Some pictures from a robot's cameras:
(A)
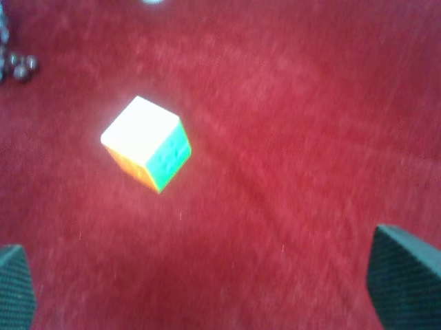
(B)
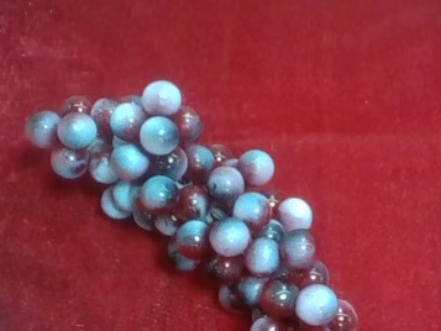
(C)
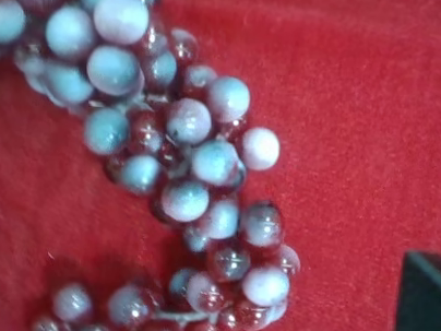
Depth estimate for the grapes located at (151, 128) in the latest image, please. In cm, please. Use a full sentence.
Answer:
The distance between the camera and the grapes located at (151, 128) in the latest image comes out to 26 centimeters.
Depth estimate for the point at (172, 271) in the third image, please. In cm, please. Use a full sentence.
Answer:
The camera sees the point at (172, 271) in the third image at a depth of 31 centimeters.
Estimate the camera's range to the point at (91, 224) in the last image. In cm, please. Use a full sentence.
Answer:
From the lens, the point at (91, 224) in the last image is about 31 centimeters away.
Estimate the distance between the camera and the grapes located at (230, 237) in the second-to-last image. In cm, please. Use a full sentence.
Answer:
Along the camera's viewing axis, the grapes located at (230, 237) in the second-to-last image is 34 centimeters out.
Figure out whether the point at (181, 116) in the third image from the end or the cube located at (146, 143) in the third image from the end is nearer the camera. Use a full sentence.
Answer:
Between the cube located at (146, 143) in the third image from the end and the point at (181, 116) in the third image from the end, the one that comes first in depth is the cube located at (146, 143) in the third image from the end.
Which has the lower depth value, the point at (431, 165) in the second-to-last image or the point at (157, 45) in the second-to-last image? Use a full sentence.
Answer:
Of the point at (431, 165) in the second-to-last image and the point at (157, 45) in the second-to-last image, the lower depth value goes to the point at (431, 165) in the second-to-last image.
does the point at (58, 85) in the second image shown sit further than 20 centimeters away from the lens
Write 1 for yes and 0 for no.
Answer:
1
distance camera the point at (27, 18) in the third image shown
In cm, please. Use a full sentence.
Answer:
The camera sees the point at (27, 18) in the third image shown at a depth of 25 centimeters.
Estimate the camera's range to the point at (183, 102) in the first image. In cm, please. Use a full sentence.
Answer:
From the lens, the point at (183, 102) in the first image is about 48 centimeters away.
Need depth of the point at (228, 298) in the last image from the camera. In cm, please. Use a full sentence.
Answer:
The point at (228, 298) in the last image sits 29 centimeters from the camera.
